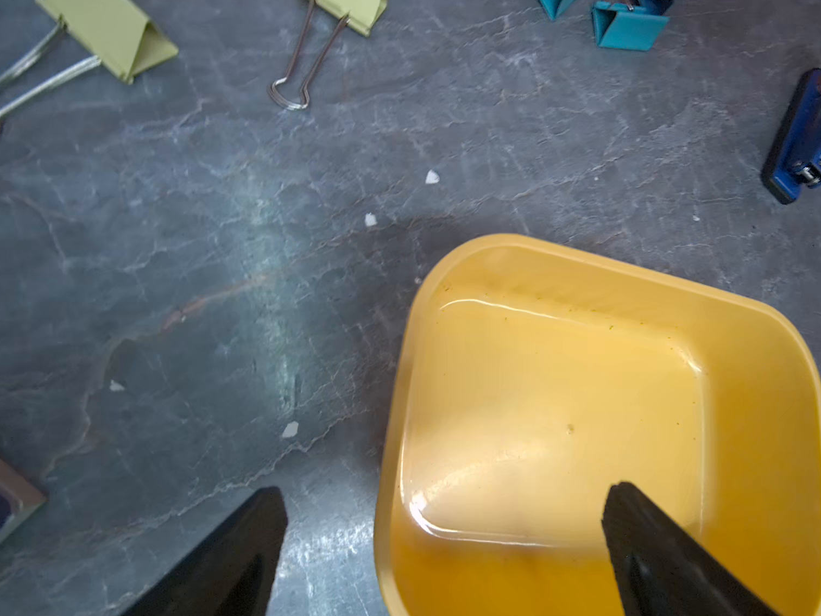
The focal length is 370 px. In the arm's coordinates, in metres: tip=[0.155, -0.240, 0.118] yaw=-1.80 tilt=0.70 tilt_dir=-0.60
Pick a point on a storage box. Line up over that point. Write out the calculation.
Storage box: at (762, 332)
Going straight down, the gripper lands at: (384, 429)
Gap right in the picture ≈ 0.215 m
Gap up in the picture ≈ 0.049 m
Picture right, in the arm's axes = (cos(yaw), sin(yaw)) = (cos(-1.80), sin(-1.80)) = (-0.227, -0.974)
Picture up, in the arm's axes = (-sin(yaw), cos(yaw)) = (0.974, -0.227)
Move = gap right × picture right + gap up × picture up = 0.215 × (-0.227, -0.974) + 0.049 × (0.974, -0.227) = (-0.001, -0.221) m
Goal = tip + move = (0.155, -0.240) + (-0.001, -0.221) = (0.154, -0.461) m
Length of the move = √((-0.001)² + (-0.221)²) = 0.221 m
Already lined up (within 0.02 m)? 0.221 ≥ 0.02, so no
